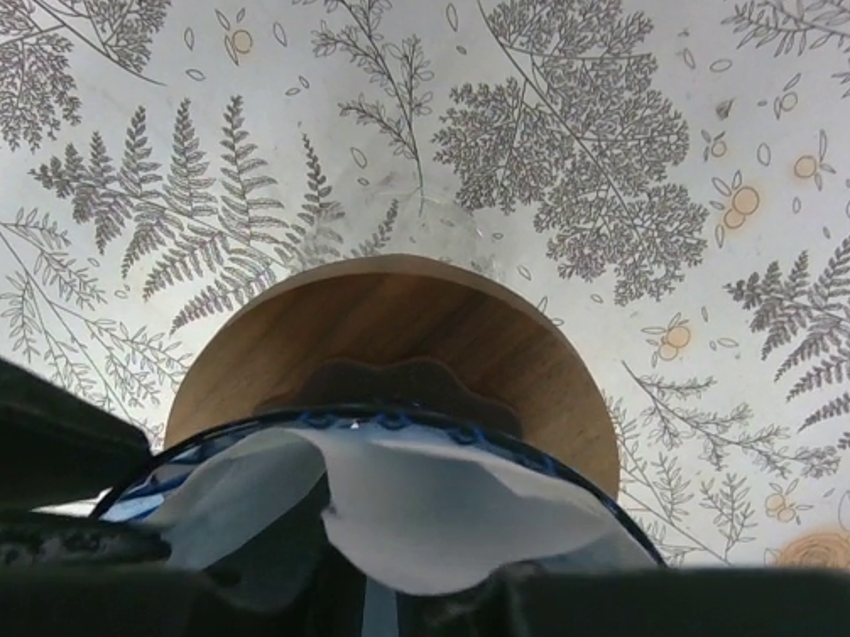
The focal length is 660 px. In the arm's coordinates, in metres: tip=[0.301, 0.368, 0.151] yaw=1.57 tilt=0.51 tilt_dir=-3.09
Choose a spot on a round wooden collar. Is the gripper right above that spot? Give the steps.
Round wooden collar: at (389, 310)
Where the gripper would land: (389, 300)
Error right in the image ≈ 0.004 m
Error up in the image ≈ 0.037 m
Image right, in the arm's axes = (cos(yaw), sin(yaw)) = (cos(1.57), sin(1.57)) = (0.001, 1.000)
Image up, in the arm's axes = (-sin(yaw), cos(yaw)) = (-1.000, 0.001)
Move = error right × image right + error up × image up = 0.004 × (0.001, 1.000) + 0.037 × (-1.000, 0.001) = (-0.037, 0.004) m
Goal = tip + move = (0.301, 0.368) + (-0.037, 0.004) = (0.264, 0.372) m
Distance to move = √((-0.037)² + 0.004²) = 0.037 m
Lined up (within 0.02 m)? 0.037 ≥ 0.02, so no
